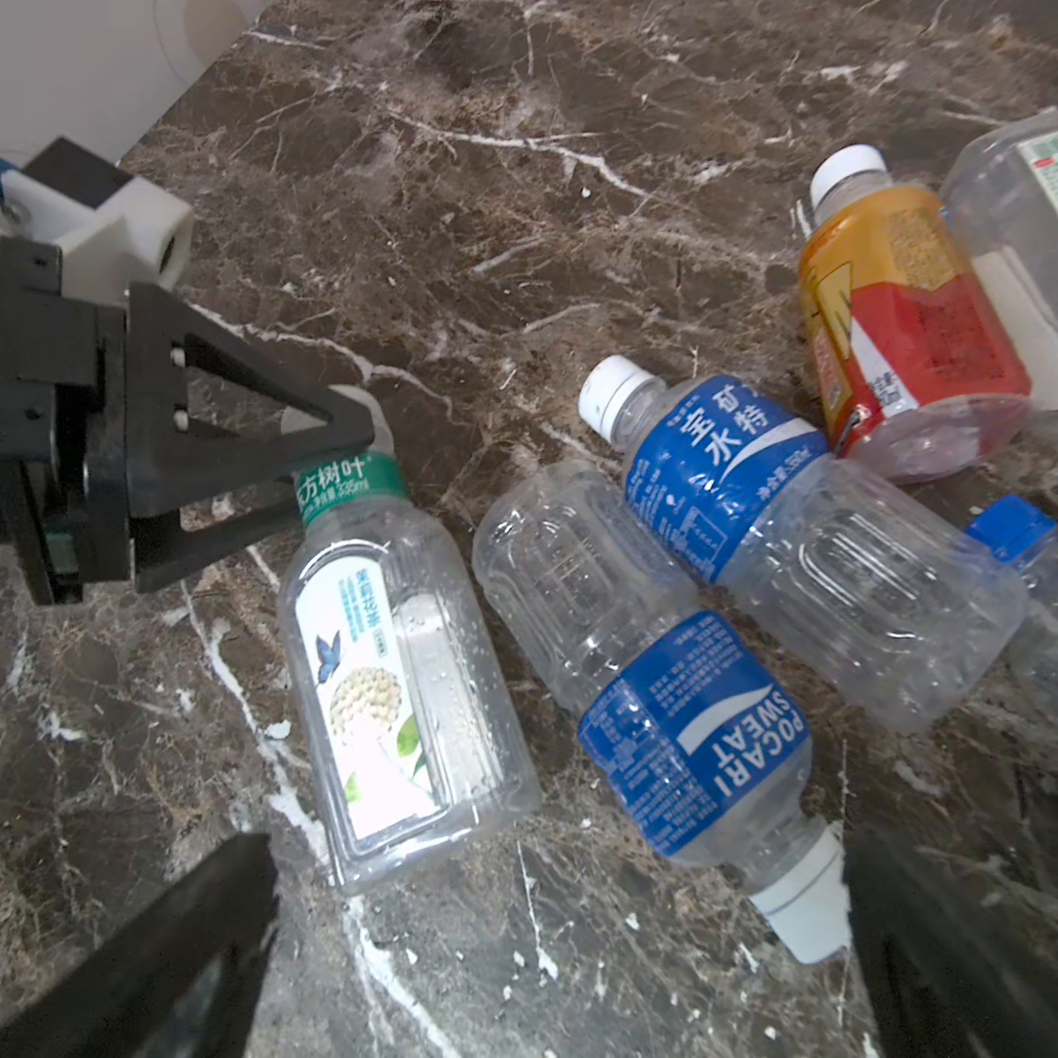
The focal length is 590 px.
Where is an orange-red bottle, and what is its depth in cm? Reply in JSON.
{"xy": [916, 361], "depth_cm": 19.8}
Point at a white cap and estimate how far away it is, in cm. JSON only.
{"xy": [857, 160], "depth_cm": 25.0}
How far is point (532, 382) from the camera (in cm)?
29.9
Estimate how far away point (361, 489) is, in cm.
20.9
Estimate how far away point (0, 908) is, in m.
0.263
